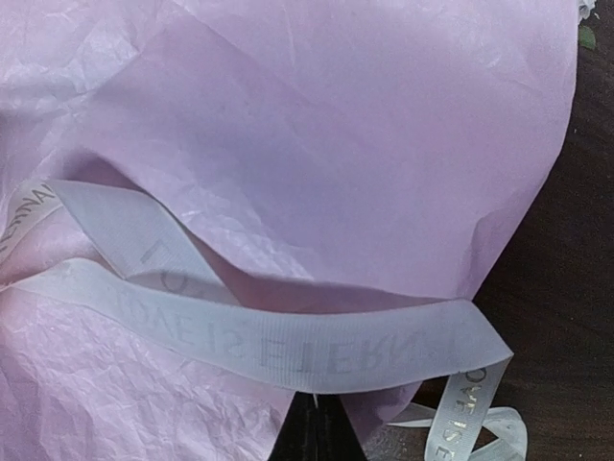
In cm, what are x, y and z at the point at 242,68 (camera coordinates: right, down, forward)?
(-3.2, -7.3, 13.4)

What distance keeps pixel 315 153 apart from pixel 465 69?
0.278ft

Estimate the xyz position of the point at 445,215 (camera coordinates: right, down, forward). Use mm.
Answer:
(57, -6, 130)

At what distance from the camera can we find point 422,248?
0.129 metres

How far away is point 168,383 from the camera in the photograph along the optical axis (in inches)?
4.12

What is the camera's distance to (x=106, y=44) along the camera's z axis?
0.128 metres

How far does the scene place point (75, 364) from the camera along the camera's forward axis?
0.103 m

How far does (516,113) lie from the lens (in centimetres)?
13.1

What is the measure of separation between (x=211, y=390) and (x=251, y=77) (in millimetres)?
129

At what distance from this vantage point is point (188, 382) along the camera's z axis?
104 mm

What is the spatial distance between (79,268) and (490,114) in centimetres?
19.4

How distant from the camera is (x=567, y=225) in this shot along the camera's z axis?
0.481 ft

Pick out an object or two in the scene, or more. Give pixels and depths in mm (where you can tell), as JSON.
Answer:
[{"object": "lettered ribbon", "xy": [317, 351]}, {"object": "paper", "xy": [365, 144], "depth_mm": 131}]

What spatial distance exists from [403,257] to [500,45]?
0.400 ft

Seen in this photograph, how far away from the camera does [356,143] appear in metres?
0.131
